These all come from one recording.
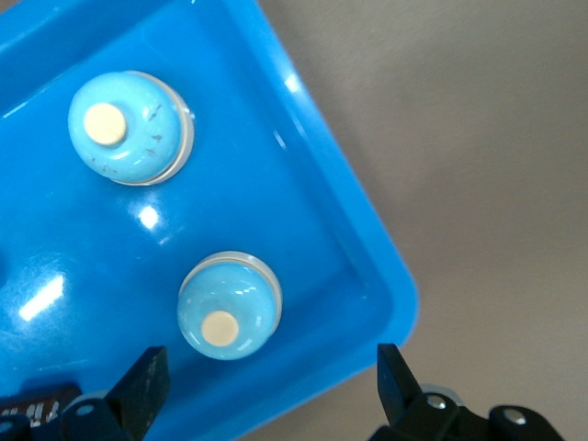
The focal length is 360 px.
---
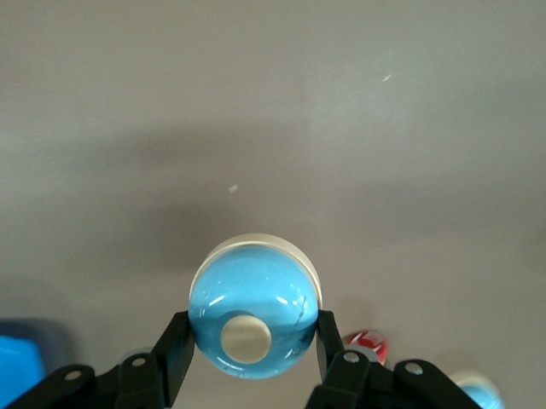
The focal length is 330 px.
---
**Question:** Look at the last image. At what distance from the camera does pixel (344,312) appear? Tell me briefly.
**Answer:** I'd say 13 in.

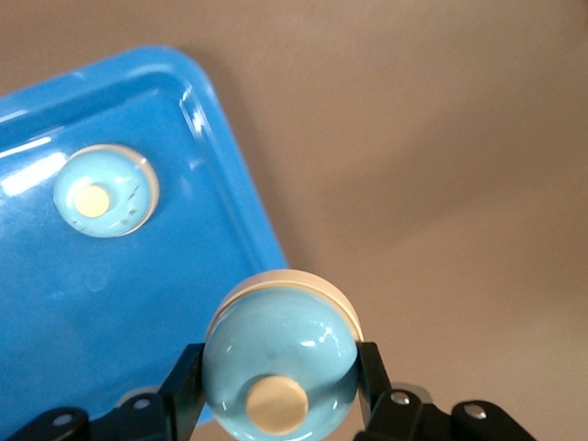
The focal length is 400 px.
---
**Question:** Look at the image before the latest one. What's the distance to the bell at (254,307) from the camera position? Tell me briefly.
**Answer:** Maybe 5 in.

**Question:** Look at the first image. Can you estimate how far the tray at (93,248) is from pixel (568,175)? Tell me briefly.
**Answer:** About 12 in apart.

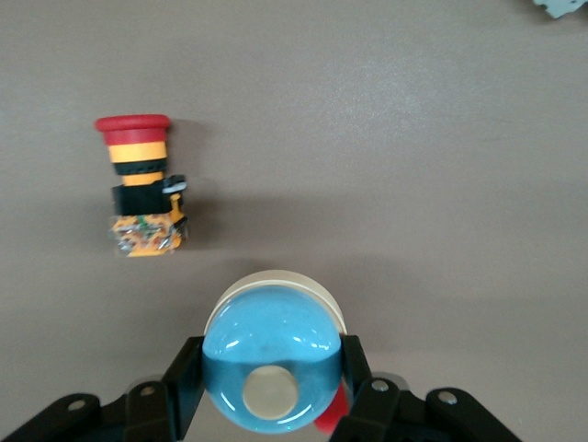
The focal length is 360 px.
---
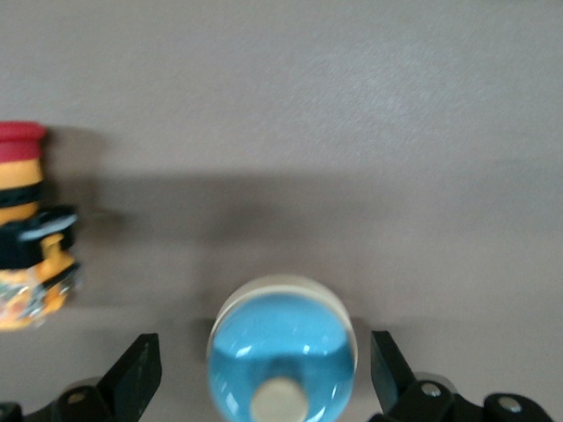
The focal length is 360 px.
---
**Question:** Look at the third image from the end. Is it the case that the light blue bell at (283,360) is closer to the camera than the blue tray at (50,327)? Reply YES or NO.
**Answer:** YES

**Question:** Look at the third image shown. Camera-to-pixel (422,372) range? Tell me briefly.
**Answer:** Depth: 14 in.

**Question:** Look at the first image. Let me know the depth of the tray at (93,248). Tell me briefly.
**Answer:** I'd say 9 in.

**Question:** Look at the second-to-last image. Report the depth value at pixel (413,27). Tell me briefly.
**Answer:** I'd estimate 8 in.

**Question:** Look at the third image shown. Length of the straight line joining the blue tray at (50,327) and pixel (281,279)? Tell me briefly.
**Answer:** Somewhere around 9 in.

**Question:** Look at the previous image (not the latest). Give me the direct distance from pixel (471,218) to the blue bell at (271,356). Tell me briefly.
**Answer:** It's about 6 in.

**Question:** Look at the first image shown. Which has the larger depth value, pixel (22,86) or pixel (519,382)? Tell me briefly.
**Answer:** That would be pixel (519,382).

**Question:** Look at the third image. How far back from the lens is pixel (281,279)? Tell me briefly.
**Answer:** The depth is 6 in.

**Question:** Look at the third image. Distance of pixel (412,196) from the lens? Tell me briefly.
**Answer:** Depth: 13 in.

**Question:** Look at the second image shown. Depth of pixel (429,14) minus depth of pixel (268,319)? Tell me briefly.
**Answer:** It's 6 in farther away.

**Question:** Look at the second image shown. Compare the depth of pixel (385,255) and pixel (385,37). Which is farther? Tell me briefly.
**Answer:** That would be pixel (385,255).

